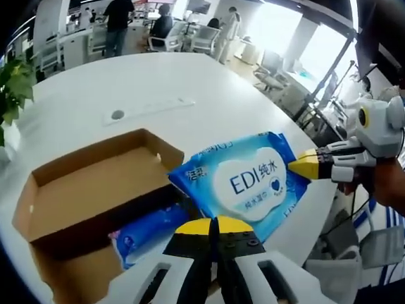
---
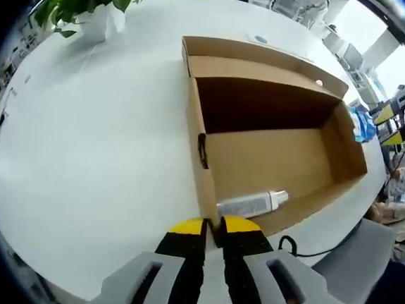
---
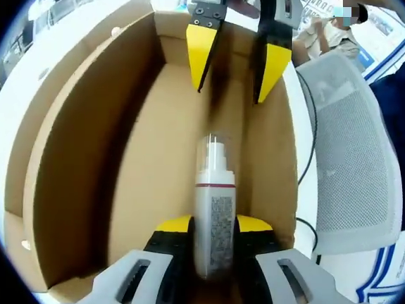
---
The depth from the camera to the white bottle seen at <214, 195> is 104 millimetres.
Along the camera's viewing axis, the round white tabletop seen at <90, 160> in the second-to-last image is 179 millimetres out.
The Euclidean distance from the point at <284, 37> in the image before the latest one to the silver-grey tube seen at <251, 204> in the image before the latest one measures 636 millimetres.
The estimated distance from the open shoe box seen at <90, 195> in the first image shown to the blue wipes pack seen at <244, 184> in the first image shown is 215 millimetres.
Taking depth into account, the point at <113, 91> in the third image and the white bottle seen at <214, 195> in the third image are 129 millimetres apart.
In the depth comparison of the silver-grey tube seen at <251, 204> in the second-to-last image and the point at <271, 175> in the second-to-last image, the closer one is the silver-grey tube seen at <251, 204> in the second-to-last image.
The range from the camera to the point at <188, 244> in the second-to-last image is 73 millimetres.
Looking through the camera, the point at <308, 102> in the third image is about 257 millimetres away.
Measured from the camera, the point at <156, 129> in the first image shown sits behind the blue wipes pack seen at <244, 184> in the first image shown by 228 millimetres.
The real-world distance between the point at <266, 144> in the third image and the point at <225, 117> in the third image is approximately 77 millimetres.
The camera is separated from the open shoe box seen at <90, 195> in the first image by 168 millimetres.
